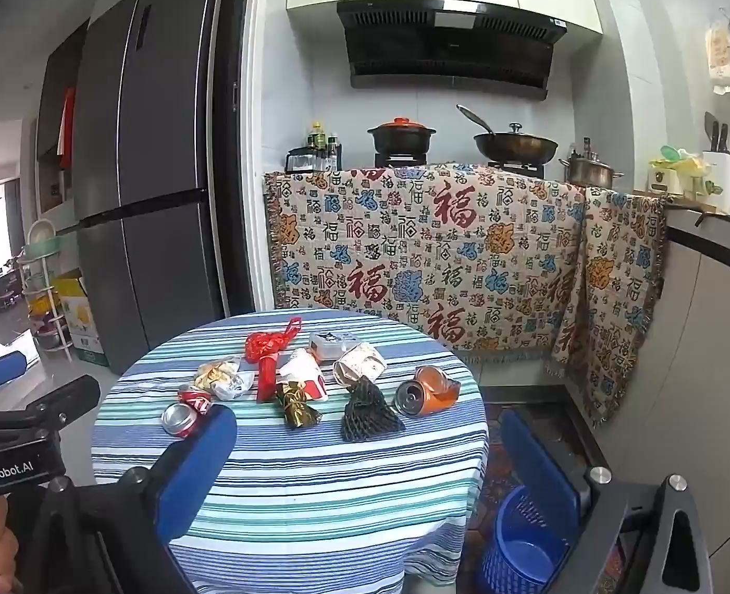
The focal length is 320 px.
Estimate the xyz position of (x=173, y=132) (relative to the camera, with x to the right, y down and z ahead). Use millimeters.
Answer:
(-622, -542, 804)

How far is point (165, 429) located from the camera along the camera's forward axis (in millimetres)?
370

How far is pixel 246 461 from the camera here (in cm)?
34.5

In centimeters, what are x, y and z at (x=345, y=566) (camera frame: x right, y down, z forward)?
(-2.0, 25.5, 22.3)

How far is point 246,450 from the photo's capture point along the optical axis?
364mm

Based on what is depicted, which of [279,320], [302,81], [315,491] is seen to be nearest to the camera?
[315,491]

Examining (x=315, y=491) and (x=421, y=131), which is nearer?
(x=315, y=491)

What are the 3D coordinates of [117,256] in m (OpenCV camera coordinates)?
(-0.984, -0.174, 0.986)

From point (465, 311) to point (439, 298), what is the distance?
9.2 centimetres

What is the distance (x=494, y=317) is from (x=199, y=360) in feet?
2.69

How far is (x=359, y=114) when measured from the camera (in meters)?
1.29

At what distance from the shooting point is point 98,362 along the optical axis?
1284 mm

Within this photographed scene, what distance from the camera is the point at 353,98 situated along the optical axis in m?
1.26

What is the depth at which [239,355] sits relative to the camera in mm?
590

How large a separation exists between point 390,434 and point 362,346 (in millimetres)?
180

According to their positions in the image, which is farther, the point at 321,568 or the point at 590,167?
the point at 590,167

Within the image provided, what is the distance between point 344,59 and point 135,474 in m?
1.63

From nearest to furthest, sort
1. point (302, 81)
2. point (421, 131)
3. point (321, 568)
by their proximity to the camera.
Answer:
point (321, 568) < point (421, 131) < point (302, 81)

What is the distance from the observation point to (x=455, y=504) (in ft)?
0.95

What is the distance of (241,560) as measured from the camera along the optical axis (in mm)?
215

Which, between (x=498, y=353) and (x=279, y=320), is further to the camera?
(x=498, y=353)

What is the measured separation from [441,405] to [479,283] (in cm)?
55.8

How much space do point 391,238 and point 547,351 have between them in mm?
659
